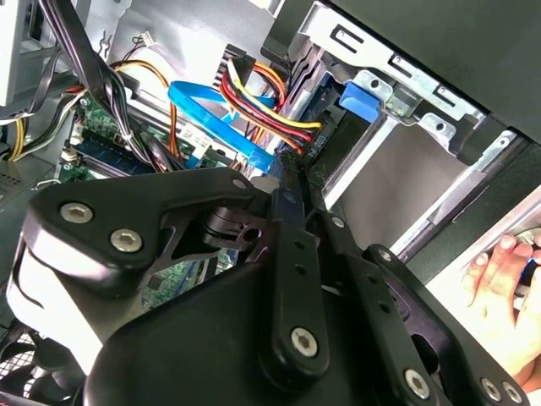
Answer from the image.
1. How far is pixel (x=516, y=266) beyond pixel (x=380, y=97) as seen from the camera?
Around 19.9 cm.
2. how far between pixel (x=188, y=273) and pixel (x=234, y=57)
Around 26.8 cm.
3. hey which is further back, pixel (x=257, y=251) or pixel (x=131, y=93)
Pixel (x=131, y=93).
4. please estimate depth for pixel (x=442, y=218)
Around 15.8 cm.
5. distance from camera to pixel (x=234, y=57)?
Around 15.7 cm.
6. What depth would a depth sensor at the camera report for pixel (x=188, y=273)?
Around 36.9 cm.
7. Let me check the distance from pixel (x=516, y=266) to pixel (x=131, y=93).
Around 41.3 cm.
